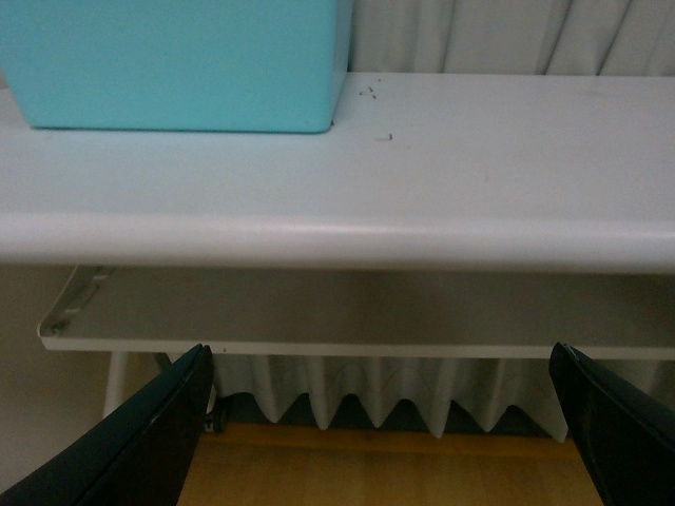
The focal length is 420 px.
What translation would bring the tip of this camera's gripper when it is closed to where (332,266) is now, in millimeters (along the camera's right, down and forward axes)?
(-11, -17, 133)

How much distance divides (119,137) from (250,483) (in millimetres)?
727

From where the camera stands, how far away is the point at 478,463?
0.848 metres

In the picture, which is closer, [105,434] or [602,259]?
[105,434]

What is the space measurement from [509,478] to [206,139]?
854 mm

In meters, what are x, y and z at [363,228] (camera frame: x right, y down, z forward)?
(0.014, -0.017, 0.234)

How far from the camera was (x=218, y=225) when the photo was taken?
0.232 m

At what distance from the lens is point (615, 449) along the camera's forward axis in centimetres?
7.9

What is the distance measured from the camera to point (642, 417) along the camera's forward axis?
73 mm

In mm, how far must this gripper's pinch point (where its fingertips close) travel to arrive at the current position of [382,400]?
798

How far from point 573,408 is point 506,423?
918 mm

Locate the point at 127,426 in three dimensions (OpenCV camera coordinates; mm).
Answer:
(-36, 28, 71)

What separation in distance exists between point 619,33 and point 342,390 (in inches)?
28.41

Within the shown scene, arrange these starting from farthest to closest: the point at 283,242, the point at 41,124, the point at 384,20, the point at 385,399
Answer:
the point at 385,399 > the point at 384,20 > the point at 41,124 > the point at 283,242

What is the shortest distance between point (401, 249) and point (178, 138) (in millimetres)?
215

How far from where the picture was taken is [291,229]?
0.759 feet

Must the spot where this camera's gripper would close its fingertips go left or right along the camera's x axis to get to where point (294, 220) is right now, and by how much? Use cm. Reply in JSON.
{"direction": "left", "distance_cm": 3.3}

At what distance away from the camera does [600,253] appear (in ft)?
0.762

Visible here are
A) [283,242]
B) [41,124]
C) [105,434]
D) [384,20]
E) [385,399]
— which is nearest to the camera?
[105,434]

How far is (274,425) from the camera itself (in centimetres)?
88.9

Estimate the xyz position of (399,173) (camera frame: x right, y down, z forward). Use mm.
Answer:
(43, -60, 295)

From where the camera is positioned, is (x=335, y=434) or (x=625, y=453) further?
(x=335, y=434)

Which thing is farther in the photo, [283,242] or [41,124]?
[41,124]

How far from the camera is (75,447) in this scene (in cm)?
6.7

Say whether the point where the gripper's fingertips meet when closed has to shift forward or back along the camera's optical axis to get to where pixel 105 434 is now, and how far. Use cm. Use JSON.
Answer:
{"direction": "back", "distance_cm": 3.2}

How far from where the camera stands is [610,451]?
0.262 feet

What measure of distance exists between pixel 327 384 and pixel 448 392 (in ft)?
0.792
